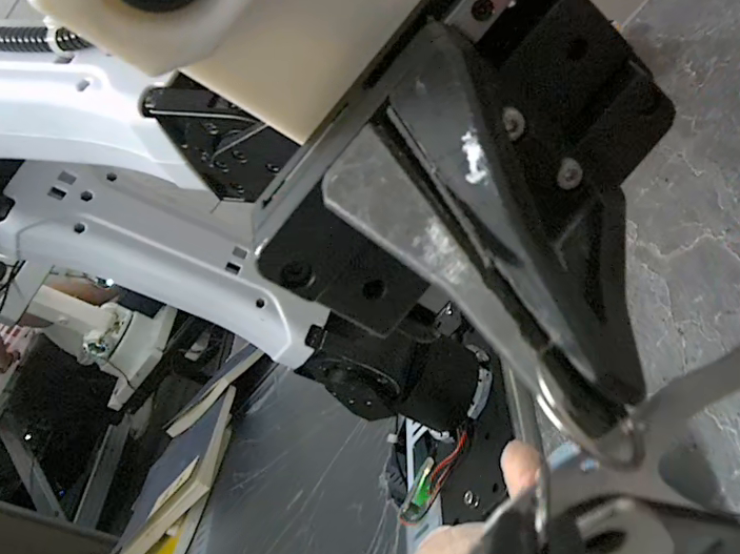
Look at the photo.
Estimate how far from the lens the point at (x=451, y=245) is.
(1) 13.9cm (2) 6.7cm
(1) 13.9cm
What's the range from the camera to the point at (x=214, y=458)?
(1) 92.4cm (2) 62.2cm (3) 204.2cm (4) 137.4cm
(1) 92.4cm
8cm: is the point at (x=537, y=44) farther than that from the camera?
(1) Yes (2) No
(1) Yes
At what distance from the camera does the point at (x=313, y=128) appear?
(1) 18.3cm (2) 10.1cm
(1) 18.3cm
